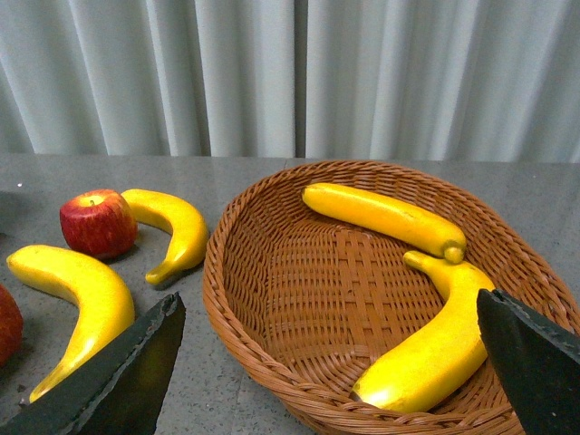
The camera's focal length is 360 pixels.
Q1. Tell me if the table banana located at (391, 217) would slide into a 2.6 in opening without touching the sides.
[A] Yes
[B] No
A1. [A]

